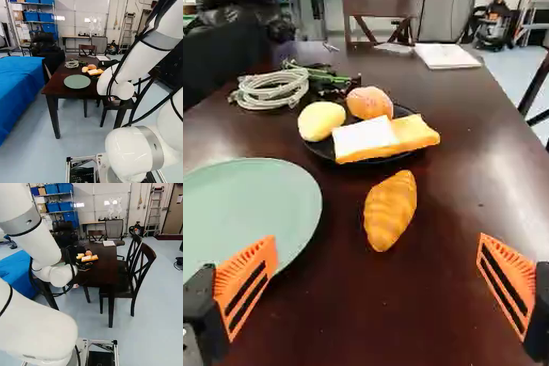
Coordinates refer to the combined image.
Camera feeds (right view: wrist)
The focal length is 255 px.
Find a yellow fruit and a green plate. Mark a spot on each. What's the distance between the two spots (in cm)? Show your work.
Yellow fruit: at (320, 119), depth ≈ 47.3 cm
Green plate: at (223, 224), depth ≈ 34.4 cm
Offset across the image ≈ 20.3 cm
Depth offset = 47.3 − 34.4 = 12.9 cm
Total distance = √(offset across the image² + depth offset²) = √(20.3² + 12.9²) = 24.1 cm
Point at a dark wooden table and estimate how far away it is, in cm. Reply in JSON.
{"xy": [375, 336], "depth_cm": 24.3}
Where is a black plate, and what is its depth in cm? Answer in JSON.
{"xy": [316, 148], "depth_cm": 47.4}
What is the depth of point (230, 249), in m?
0.31
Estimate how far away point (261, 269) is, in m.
0.16
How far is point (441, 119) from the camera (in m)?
0.58
